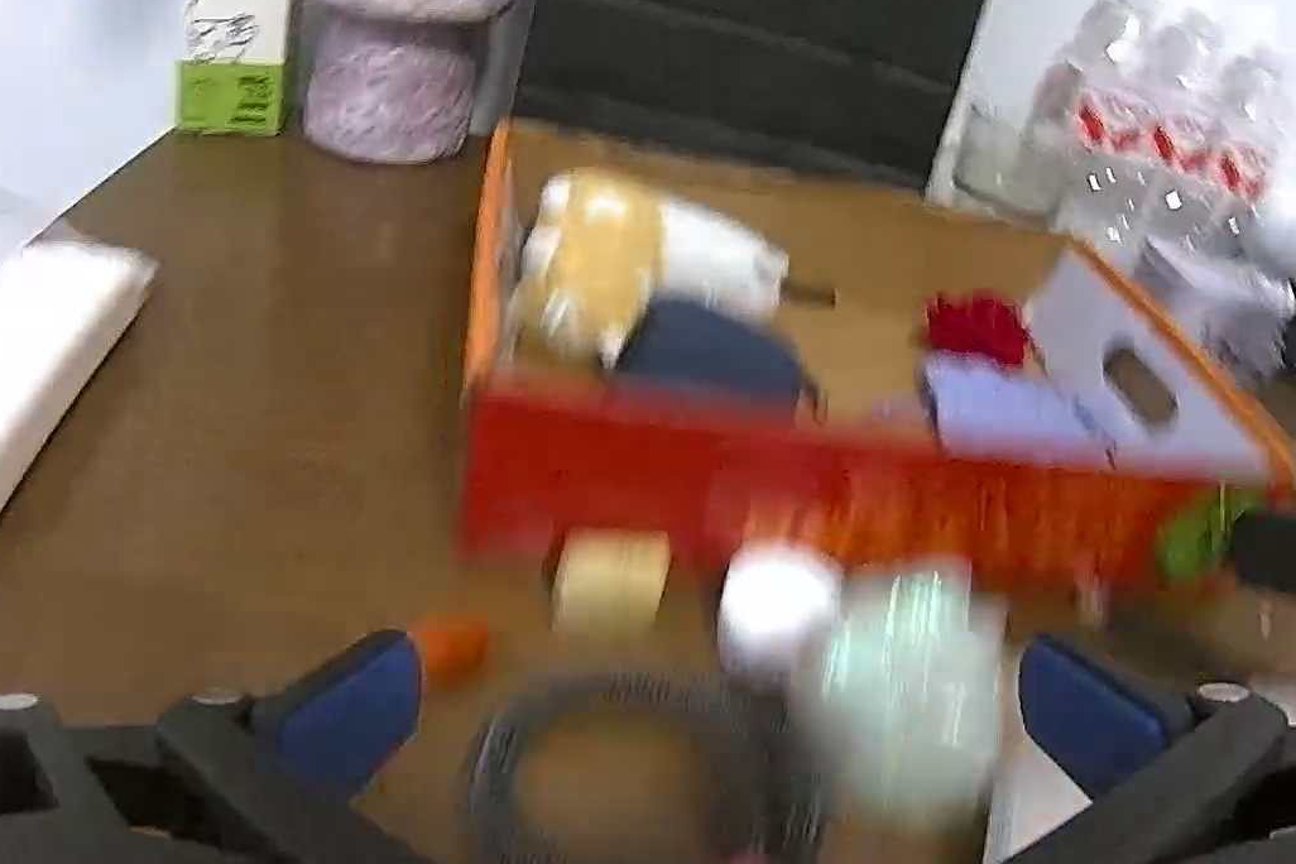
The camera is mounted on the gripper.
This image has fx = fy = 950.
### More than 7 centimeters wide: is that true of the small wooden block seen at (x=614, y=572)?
no

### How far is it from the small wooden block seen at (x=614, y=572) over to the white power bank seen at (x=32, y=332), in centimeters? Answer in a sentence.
The segment joining the small wooden block seen at (x=614, y=572) and the white power bank seen at (x=32, y=332) has a length of 23.3 centimeters.

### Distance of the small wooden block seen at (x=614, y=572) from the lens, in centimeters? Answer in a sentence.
The depth at the small wooden block seen at (x=614, y=572) is 27.2 centimeters.

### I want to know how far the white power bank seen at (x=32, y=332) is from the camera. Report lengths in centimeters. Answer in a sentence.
The camera's distance to the white power bank seen at (x=32, y=332) comes out to 27.5 centimeters.

